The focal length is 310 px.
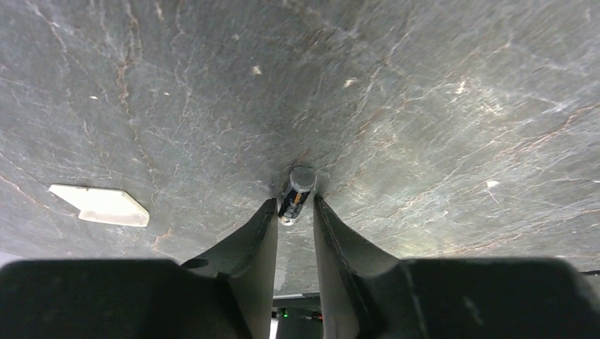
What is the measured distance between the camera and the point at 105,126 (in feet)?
0.39

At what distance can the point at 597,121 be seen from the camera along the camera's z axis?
0.277ft

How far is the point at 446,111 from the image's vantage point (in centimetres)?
8.9

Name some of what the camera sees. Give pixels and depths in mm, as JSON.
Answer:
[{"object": "small dark cylindrical battery", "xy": [296, 193], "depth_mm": 129}]

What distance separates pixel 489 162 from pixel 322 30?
0.07 meters

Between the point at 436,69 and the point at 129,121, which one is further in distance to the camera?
the point at 129,121

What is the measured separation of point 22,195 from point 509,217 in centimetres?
28.8

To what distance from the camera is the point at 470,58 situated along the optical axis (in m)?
0.07

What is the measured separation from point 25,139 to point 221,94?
0.11m

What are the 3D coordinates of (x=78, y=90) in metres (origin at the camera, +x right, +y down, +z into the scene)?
(-0.075, -0.027, 0.104)

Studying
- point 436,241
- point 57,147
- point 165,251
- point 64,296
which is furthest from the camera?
point 165,251

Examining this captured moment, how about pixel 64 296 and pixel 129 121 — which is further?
pixel 129 121

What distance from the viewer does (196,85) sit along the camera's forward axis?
94 millimetres

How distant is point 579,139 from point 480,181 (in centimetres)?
3.2

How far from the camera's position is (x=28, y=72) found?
3.91 inches

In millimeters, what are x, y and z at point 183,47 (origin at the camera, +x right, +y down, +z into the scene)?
(-31, -33, 83)

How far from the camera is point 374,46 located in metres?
0.07

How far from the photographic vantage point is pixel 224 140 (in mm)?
117
